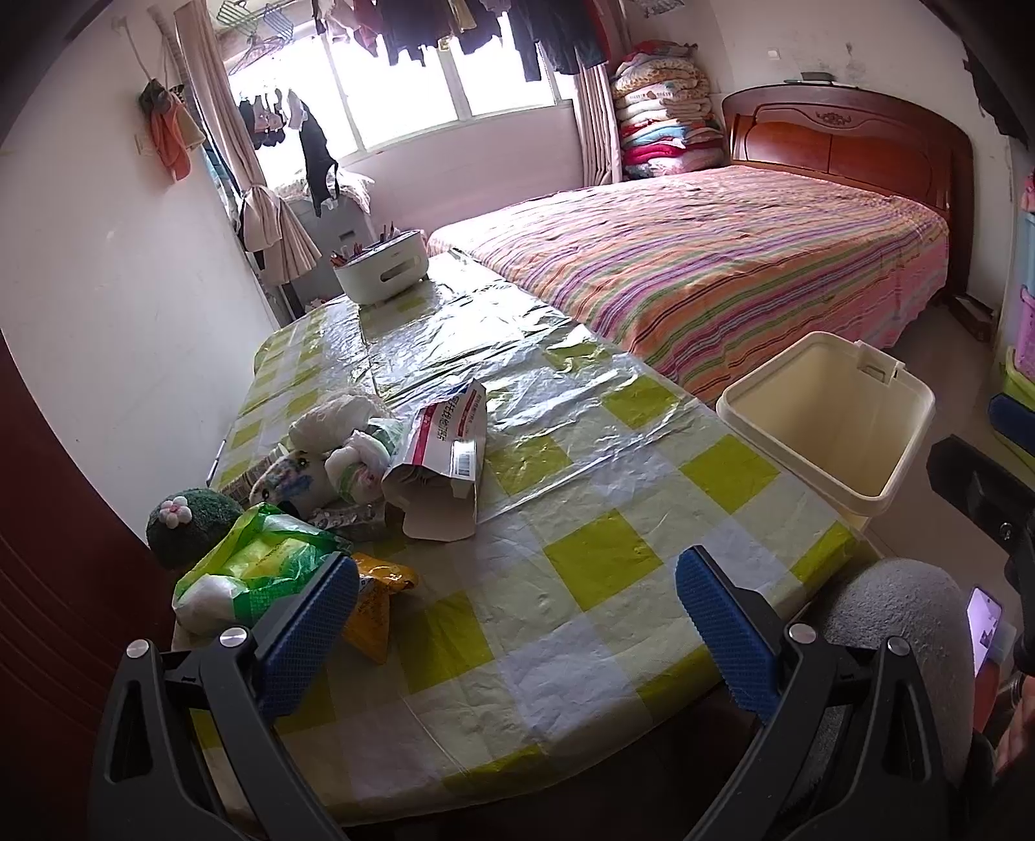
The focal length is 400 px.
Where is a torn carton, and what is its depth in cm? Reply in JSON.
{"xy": [433, 477], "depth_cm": 27.9}
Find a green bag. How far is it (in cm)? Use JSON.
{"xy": [271, 553], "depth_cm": 22.5}
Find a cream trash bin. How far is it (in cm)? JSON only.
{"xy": [832, 407], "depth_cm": 35.2}
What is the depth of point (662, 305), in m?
0.472
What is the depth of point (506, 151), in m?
2.309
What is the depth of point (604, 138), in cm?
223.1
